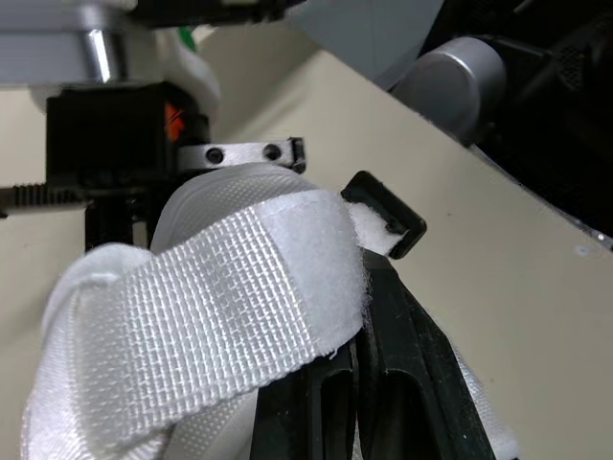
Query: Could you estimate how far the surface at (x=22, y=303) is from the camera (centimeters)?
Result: Around 16.8 centimeters
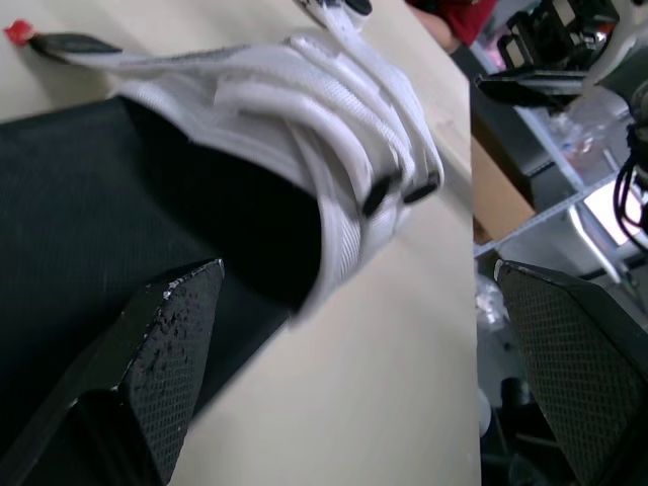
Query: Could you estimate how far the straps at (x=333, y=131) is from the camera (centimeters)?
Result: Around 10.9 centimeters
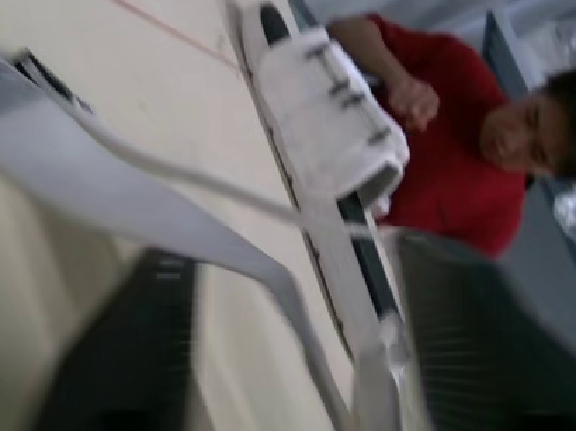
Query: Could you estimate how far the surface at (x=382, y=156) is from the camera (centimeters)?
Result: Around 33.1 centimeters
